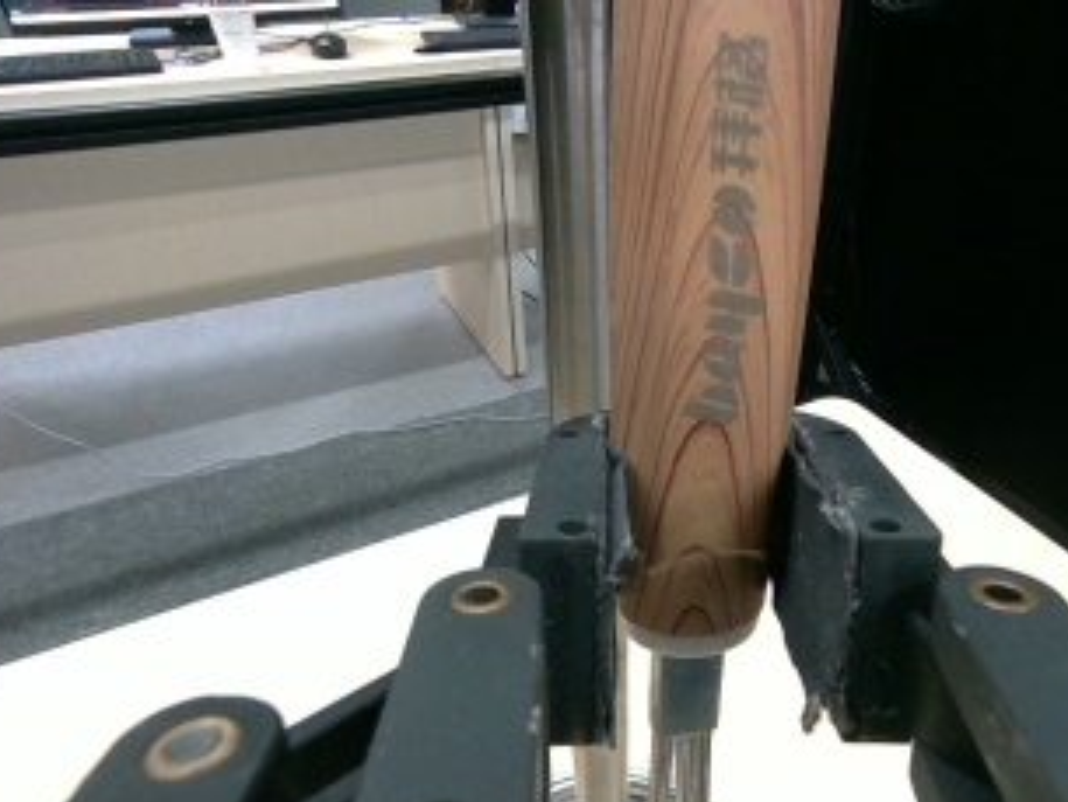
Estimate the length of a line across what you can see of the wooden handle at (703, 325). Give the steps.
Actual size ≈ 2.3 cm
Edges: (615, 323), (801, 328)
Size in pixels = sqrt((801 - 615)^2 + (328 - 323)^2) = 186 px
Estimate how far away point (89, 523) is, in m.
1.383
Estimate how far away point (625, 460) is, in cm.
10.1
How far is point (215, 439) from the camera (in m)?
1.607
